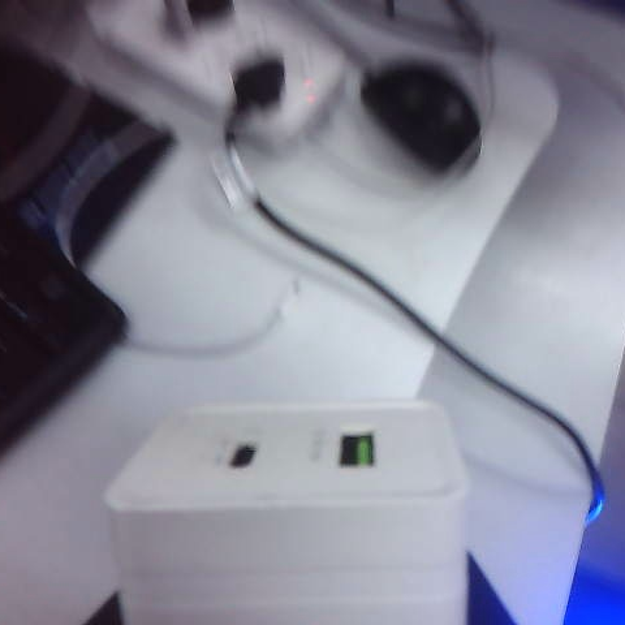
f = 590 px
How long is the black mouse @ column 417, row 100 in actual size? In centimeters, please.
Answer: 9.9 centimeters
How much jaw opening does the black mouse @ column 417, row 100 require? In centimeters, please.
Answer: 6.1 centimeters
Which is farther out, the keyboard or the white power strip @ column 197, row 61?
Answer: the white power strip
